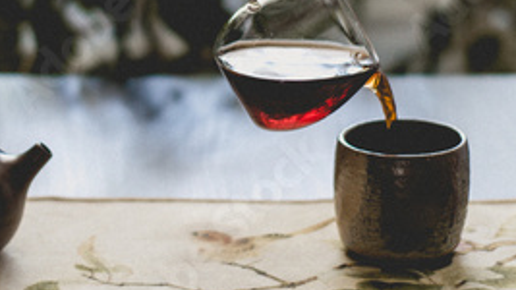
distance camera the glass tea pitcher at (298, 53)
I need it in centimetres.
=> About 86.7 centimetres
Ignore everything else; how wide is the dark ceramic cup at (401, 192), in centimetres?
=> About 7.4 centimetres
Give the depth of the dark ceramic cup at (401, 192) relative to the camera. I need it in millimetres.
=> About 835 millimetres
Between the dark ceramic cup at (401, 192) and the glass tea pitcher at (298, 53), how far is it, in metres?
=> About 0.092 metres
